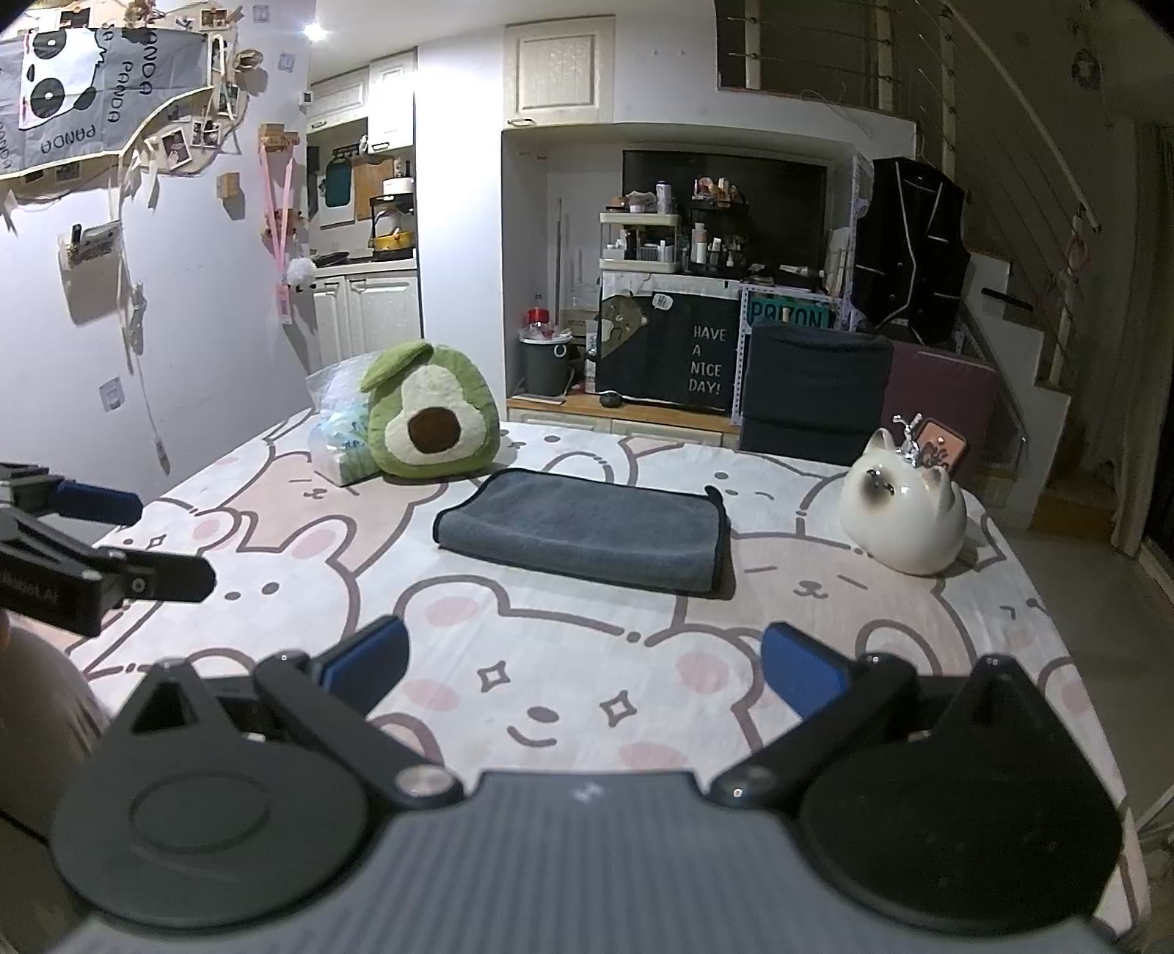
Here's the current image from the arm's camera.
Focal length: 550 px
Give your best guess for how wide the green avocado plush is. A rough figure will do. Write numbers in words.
One hundred seventy millimetres
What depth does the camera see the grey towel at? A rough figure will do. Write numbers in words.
Five hundred ninety-four millimetres
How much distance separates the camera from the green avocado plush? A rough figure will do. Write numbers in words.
Six hundred eighty-seven millimetres
